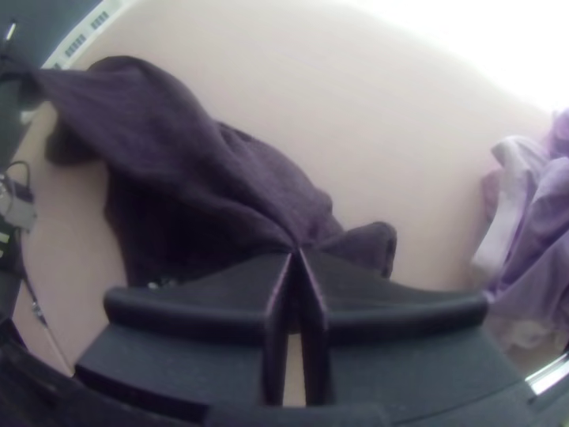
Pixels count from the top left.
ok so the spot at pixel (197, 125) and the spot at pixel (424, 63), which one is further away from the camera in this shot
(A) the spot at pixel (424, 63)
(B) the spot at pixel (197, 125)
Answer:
A
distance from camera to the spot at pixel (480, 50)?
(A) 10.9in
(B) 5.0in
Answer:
A
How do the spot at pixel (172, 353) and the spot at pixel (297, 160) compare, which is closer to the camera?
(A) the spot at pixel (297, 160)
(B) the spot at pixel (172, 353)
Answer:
B
